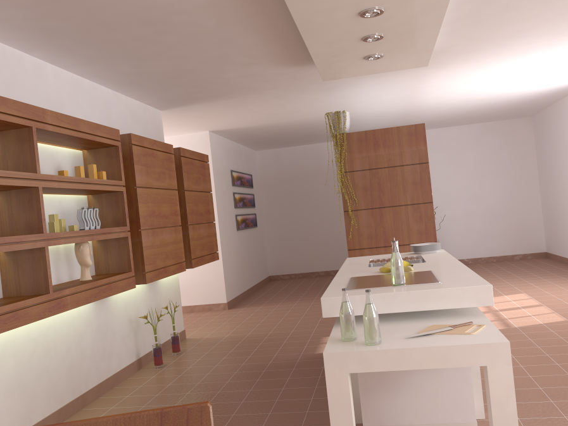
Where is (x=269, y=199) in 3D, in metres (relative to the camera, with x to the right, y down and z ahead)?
(-0.28, -0.27, 10.73)

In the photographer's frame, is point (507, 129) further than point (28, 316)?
Yes

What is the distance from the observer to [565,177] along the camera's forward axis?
845 centimetres

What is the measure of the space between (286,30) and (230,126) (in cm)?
383

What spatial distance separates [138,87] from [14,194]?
83.0 inches

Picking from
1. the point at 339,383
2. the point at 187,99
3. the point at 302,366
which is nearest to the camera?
the point at 339,383

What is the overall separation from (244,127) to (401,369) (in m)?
5.94

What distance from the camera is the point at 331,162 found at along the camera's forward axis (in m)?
10.5

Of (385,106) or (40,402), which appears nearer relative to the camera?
(40,402)

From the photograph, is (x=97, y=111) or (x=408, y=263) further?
(x=97, y=111)

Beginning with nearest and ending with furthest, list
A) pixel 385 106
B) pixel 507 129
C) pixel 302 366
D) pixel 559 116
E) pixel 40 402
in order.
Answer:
pixel 40 402
pixel 302 366
pixel 385 106
pixel 559 116
pixel 507 129

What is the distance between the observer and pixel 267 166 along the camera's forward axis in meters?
10.7

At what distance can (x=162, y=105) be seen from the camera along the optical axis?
19.2 feet

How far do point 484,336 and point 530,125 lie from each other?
8.61 metres

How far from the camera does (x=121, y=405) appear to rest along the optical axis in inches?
157

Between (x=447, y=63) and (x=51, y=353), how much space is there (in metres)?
4.21

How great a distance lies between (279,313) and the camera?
7.10 metres

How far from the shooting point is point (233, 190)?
28.9ft

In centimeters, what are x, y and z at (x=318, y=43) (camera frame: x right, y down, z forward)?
(23, -114, 381)

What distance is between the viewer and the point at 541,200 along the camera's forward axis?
989 centimetres

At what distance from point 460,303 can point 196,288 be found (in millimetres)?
5614

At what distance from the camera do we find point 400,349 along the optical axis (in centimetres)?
227

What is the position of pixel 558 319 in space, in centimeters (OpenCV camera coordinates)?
(253, 99, 519)
